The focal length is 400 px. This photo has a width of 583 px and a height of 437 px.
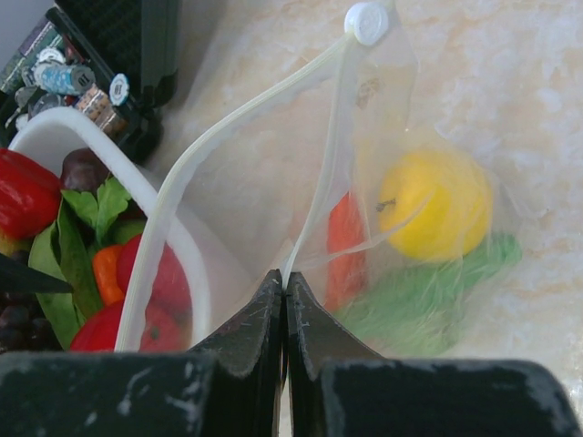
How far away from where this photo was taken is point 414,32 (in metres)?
0.41

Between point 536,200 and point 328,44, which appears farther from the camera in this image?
point 328,44

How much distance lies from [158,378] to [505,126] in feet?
1.28

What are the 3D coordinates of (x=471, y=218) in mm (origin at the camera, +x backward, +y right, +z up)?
(-266, 123, 0)

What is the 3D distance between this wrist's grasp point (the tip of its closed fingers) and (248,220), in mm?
299

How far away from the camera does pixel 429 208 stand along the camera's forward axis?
25.9 centimetres

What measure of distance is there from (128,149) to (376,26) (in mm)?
420

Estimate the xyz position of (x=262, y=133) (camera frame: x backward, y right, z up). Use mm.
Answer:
(-453, -33, 97)

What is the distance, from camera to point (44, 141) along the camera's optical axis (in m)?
0.42

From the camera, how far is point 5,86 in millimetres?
620

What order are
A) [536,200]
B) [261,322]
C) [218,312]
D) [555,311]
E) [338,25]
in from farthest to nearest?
[338,25] → [536,200] → [555,311] → [218,312] → [261,322]

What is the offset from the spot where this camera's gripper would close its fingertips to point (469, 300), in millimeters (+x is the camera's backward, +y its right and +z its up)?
(-181, 153, -48)

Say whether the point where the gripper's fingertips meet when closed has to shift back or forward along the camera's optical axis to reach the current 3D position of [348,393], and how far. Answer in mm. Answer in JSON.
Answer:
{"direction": "back", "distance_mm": 117}

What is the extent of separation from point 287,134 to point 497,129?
21.3 centimetres

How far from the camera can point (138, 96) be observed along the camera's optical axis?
1.593 ft

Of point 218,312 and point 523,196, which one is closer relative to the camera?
point 218,312

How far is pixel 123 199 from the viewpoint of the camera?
0.36m

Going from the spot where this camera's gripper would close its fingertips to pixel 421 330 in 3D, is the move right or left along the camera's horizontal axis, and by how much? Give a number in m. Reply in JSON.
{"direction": "right", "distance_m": 0.110}

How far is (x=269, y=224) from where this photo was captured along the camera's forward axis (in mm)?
435

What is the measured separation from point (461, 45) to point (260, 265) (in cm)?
30.1

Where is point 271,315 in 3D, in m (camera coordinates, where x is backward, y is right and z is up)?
(-0.098, -0.005, -0.024)

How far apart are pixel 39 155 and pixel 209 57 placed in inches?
9.48

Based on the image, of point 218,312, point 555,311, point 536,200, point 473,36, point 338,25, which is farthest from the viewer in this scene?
point 338,25

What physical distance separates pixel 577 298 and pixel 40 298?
0.45m

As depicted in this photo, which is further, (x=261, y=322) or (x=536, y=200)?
(x=536, y=200)

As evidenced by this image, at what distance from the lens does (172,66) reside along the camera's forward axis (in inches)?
18.09

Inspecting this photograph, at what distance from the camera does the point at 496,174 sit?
34.4 cm
